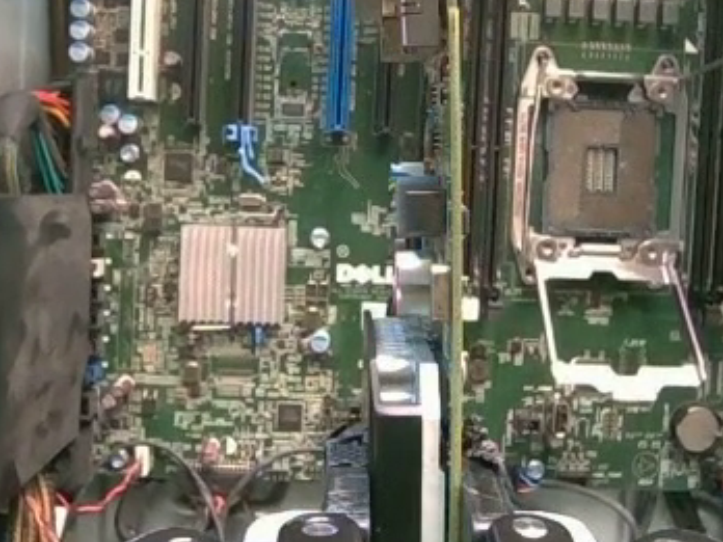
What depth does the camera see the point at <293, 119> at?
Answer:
approx. 34.7 cm
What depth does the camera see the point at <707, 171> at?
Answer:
approx. 35.6 cm
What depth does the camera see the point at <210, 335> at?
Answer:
approx. 35.5 cm
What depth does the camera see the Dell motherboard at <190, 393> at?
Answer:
approx. 35.7 cm
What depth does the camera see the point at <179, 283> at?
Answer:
approx. 35.1 cm
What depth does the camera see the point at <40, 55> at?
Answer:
approx. 32.8 cm
